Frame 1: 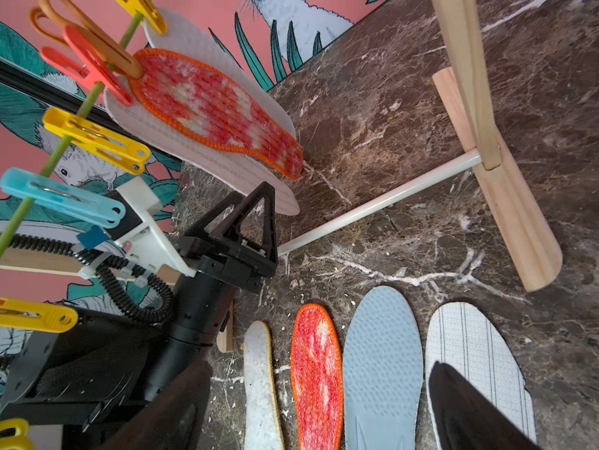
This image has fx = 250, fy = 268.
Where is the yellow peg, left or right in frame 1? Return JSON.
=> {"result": "left"}
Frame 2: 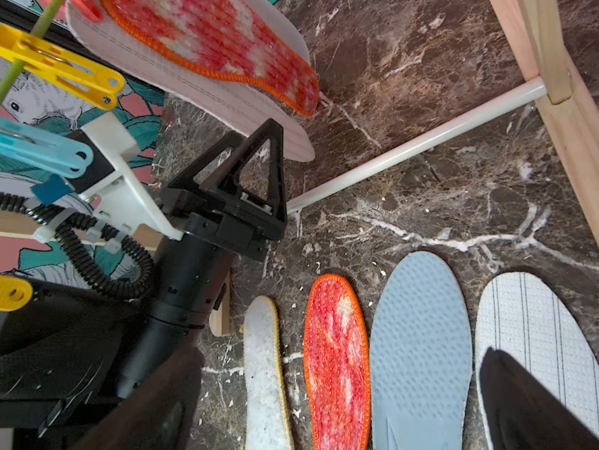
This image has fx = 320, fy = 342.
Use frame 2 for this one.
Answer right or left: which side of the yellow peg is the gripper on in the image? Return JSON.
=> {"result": "right"}
